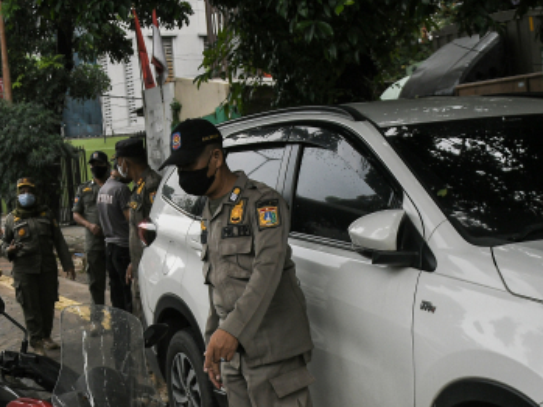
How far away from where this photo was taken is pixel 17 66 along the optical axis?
2009 cm

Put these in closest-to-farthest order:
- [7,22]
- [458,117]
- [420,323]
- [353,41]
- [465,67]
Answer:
[420,323] < [458,117] < [353,41] < [465,67] < [7,22]

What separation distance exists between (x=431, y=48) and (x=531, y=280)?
1307 cm

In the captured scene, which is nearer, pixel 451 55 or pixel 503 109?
pixel 503 109

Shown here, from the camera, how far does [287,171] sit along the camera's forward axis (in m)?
4.66

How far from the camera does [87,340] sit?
10.2ft

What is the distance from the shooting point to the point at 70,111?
131 ft

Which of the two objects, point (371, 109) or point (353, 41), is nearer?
point (371, 109)

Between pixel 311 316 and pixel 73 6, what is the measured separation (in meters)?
3.93

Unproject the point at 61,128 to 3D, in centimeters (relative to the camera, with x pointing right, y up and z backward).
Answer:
(-407, 145, -1820)

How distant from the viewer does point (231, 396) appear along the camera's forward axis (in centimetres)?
400

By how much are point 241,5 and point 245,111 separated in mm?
1515

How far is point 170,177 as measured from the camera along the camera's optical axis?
5.73 metres

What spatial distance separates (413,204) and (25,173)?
13389mm

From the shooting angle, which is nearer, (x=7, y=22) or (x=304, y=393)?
(x=304, y=393)

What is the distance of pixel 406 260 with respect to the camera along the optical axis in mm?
3587

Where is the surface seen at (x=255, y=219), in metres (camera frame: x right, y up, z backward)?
(-0.06, -0.07, -3.82)

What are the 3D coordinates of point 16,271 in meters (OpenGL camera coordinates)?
(-2.34, -0.62, -8.51)

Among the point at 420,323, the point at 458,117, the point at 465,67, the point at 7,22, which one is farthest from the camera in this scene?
the point at 7,22

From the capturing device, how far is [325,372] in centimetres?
412

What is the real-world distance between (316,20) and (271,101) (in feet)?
11.9

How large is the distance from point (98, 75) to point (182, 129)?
17.5 meters

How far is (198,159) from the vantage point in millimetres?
3882
